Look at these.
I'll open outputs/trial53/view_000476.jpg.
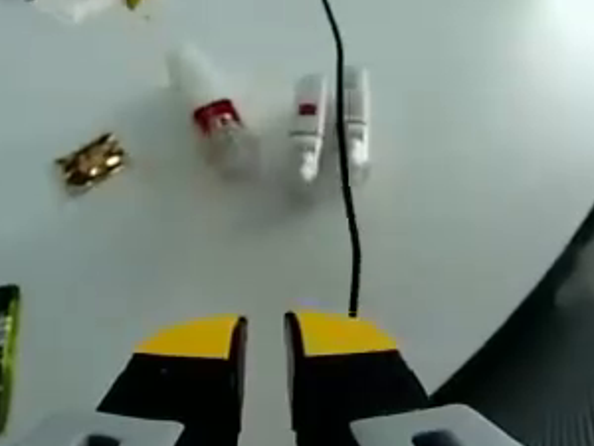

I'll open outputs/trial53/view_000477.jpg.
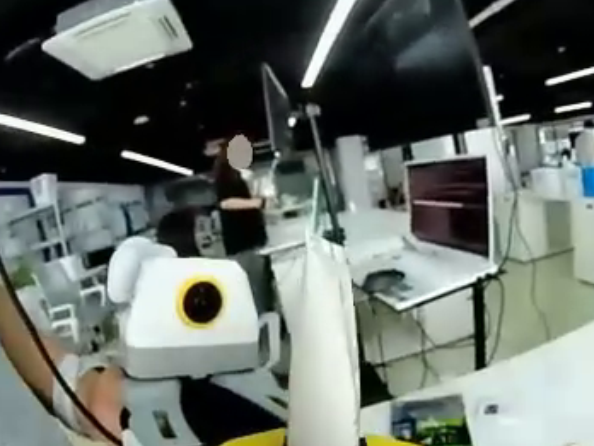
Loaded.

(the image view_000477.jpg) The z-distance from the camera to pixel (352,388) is 8.2 cm.
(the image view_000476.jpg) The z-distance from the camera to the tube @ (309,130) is 30.5 cm.
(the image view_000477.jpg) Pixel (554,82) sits 435.9 cm from the camera.
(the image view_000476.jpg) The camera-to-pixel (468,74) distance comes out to 38.4 cm.
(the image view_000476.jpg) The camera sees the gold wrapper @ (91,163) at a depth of 33.8 cm.
